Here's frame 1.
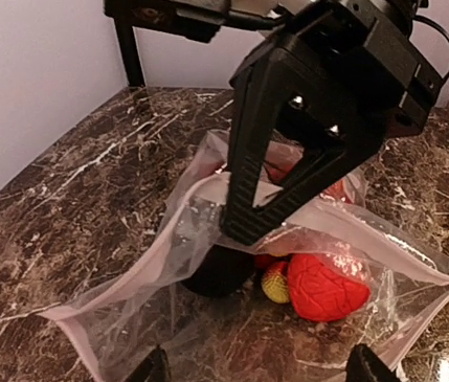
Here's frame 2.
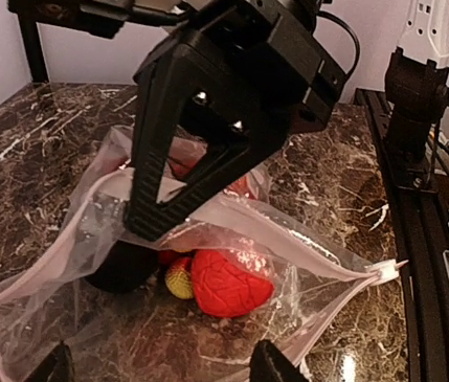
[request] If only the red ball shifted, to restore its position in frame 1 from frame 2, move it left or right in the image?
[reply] right
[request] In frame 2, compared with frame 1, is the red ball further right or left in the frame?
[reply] left
